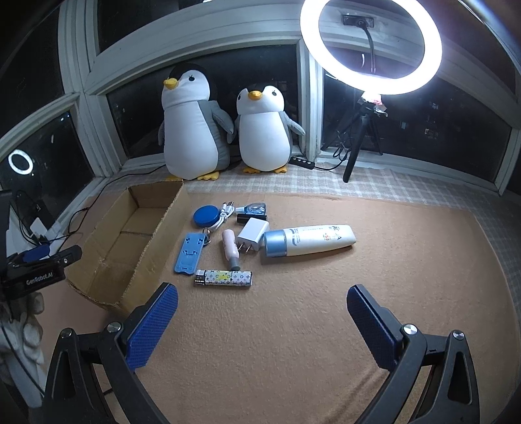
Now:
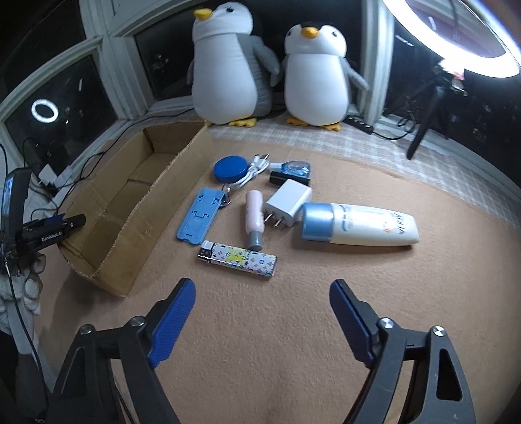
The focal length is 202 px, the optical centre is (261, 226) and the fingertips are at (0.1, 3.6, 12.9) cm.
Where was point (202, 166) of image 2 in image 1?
[184, 216]
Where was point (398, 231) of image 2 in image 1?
[336, 237]
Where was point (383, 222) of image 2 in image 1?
[323, 234]
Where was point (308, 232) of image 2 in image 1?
[270, 251]
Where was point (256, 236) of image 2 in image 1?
[235, 260]
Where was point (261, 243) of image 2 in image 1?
[239, 264]
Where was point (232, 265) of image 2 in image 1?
[221, 282]
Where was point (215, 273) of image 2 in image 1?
[209, 291]
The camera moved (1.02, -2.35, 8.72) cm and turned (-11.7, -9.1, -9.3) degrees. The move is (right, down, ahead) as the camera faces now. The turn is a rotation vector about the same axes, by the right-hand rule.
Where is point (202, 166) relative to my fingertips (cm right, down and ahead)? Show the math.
In image 1: (184, 216)
Lens distortion: too large to triangulate
Estimated depth ≈ 27.9 cm
Right of the camera ≈ -8.7 cm
Down from the camera ≈ -8.9 cm
Offset = (right, down, depth) − fingertips = (-8.7, -8.9, 27.9) − (0.1, 3.6, 12.9) = (-8.8, -12.5, 15.0) cm
Would the fingertips close on that exact spot? no
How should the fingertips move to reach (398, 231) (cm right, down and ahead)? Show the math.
In image 1: (336, 237)
Lens distortion: too large to triangulate
Estimated depth ≈ 18.0 cm
Right of the camera ≈ 14.7 cm
Down from the camera ≈ 0.5 cm
Offset = (right, down, depth) − fingertips = (14.7, 0.5, 18.0) − (0.1, 3.6, 12.9) = (14.6, -3.1, 5.1) cm
Would the fingertips close on that exact spot? no
